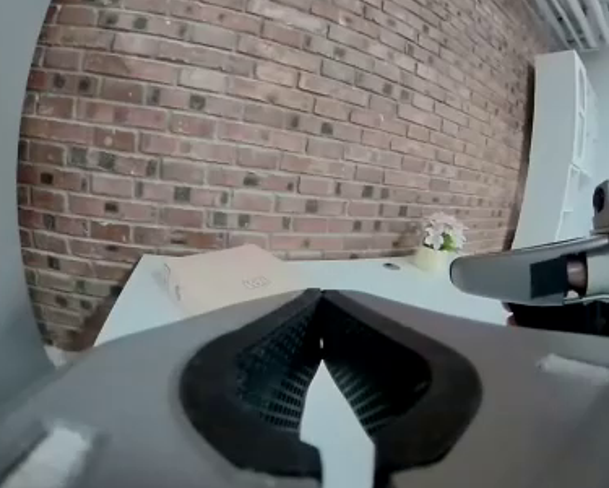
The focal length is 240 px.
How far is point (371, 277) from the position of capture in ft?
2.368

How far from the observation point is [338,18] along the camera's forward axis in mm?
509

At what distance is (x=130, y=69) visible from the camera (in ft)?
1.333

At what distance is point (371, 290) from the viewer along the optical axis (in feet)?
2.132

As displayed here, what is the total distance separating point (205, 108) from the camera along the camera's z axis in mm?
507

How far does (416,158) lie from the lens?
794 mm

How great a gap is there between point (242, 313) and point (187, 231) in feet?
1.935

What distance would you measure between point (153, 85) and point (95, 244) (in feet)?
1.407

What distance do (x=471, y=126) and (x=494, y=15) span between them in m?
0.704

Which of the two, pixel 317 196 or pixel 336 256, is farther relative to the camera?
pixel 336 256

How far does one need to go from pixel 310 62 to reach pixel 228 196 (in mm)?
431

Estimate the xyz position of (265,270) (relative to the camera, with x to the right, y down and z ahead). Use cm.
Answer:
(-8.2, 5.8, 52.9)

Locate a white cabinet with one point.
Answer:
(561, 152)

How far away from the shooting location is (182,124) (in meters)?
0.505

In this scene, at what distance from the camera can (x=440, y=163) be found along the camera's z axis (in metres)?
0.851

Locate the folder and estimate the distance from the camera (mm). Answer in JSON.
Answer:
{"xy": [221, 278], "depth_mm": 469}

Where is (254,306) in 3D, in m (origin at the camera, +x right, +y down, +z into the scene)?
(-0.020, 0.026, 0.102)

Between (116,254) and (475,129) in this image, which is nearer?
(116,254)

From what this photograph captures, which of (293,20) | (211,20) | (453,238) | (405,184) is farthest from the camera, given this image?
(405,184)
